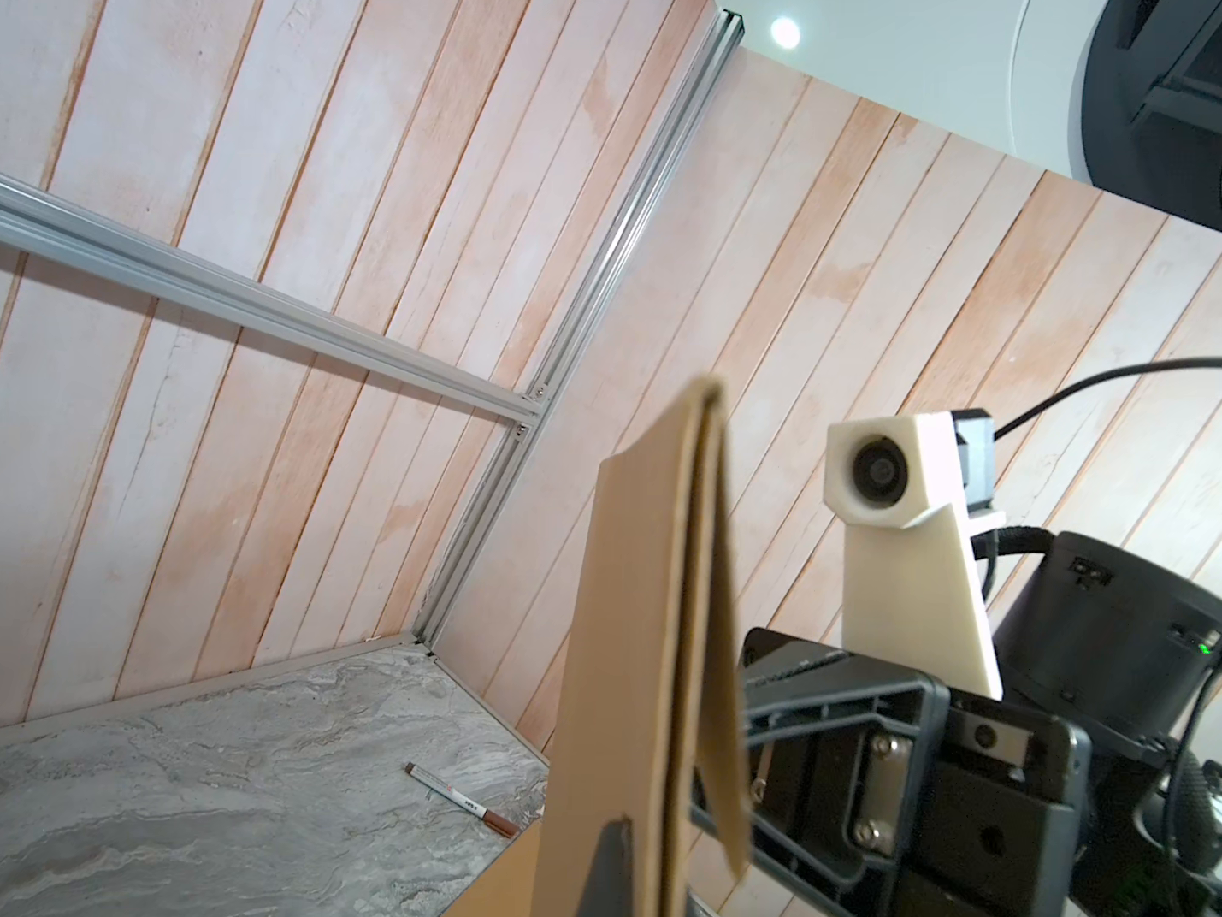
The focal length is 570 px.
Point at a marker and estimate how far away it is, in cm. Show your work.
Pixel: (498, 820)
Edge pixels: (404, 768), (516, 833)
Apparent size = √((516 - 404)² + (833 - 768)²) = 129 px
Actual size ≈ 13.9 cm
Distance from the camera = focal length × actual size / apparent size = 570 × 13.9 / 129 = 61.4 cm
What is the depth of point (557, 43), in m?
0.611
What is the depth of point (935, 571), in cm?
17.6
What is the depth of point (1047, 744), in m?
0.148
